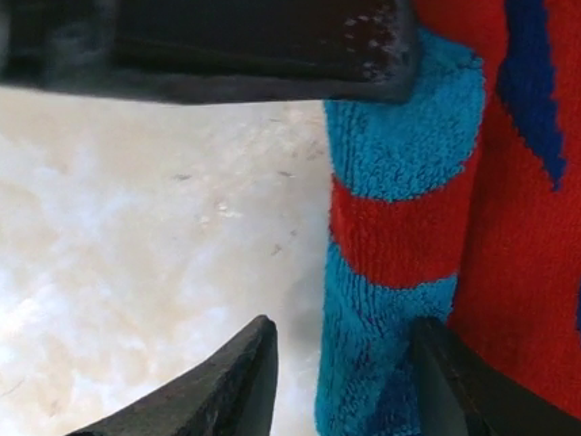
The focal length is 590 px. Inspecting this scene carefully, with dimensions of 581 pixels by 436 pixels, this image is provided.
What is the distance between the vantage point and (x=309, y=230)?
154 mm

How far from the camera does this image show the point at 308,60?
9.0 cm

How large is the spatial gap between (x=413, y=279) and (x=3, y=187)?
11.5 centimetres

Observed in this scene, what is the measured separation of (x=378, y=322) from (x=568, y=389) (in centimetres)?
5.2

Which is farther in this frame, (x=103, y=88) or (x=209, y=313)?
(x=209, y=313)

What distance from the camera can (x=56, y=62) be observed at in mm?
60

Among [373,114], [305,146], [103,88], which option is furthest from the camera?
[305,146]

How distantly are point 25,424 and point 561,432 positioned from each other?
0.168 metres

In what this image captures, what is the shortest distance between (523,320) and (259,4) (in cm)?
9.6

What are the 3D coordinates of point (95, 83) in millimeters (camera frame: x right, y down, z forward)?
(-20, -14, 65)

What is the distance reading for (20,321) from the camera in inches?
7.02

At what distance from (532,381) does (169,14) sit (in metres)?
0.118

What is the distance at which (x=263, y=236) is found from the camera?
6.19 inches

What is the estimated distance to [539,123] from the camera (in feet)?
0.410

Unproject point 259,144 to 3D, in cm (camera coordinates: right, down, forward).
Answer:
(-0.7, -1.9, 15.2)

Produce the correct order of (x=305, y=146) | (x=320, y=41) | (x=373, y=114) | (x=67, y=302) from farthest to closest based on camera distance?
(x=67, y=302) → (x=305, y=146) → (x=373, y=114) → (x=320, y=41)

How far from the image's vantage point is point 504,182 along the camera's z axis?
12.9 centimetres

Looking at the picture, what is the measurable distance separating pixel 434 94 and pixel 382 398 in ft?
0.246

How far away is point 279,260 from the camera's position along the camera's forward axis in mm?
158

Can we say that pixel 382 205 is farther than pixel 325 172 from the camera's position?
No

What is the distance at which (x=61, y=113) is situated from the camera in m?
0.161

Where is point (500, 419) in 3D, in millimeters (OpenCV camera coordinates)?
(29, 28, 78)

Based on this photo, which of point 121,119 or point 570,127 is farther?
point 121,119
